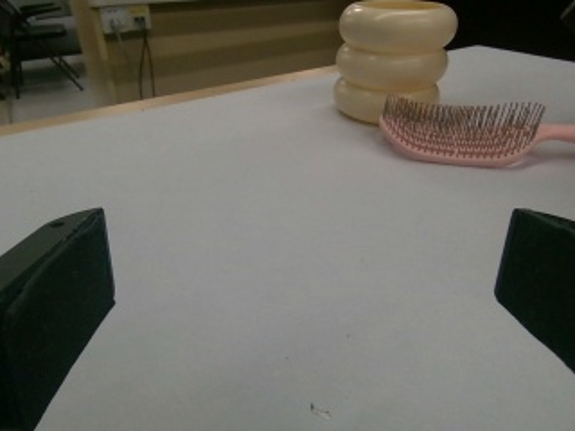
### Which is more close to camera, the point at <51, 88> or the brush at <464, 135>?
brush at <464, 135>

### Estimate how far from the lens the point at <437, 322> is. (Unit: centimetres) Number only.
18.3

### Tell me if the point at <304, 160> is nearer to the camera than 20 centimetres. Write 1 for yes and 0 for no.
0

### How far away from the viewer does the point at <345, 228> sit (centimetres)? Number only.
24.3

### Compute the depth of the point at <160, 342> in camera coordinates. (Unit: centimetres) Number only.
16.8

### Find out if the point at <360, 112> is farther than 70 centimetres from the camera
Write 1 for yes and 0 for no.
0

